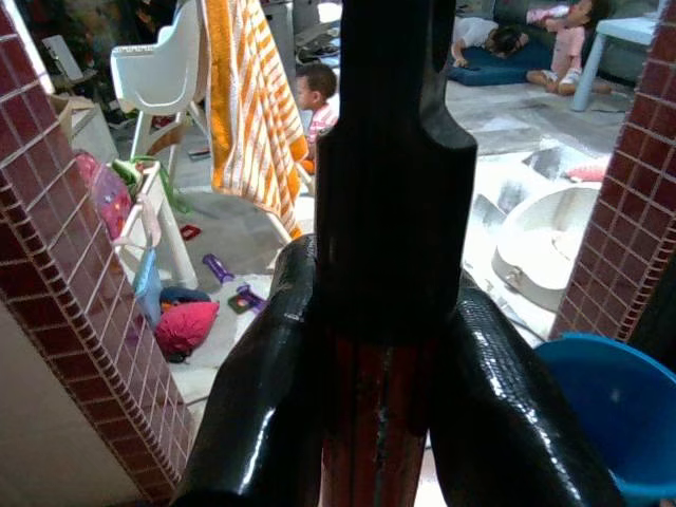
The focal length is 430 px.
the spot at [131, 95] distance from lens: 106.8 cm
the spot at [342, 473] z distance from camera: 8.4 cm
the spot at [622, 323] distance from lens: 77.7 cm
more distant of the spot at [148, 163] / the spot at [410, 420]: The spot at [148, 163]
the spot at [218, 30] z distance from camera: 101.8 cm
range to the spot at [235, 168]: 109.8 cm
